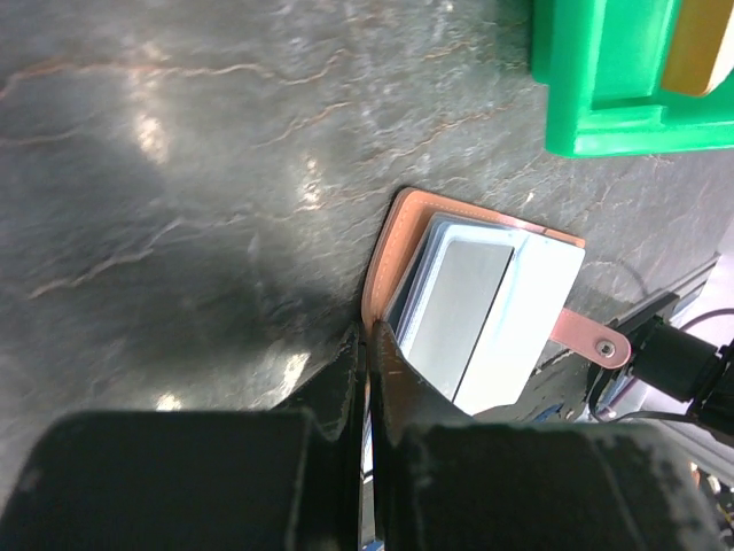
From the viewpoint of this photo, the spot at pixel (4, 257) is 7.7 cm away.
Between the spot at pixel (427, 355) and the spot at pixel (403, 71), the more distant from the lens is the spot at pixel (427, 355).
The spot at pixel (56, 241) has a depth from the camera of 8.2 cm.
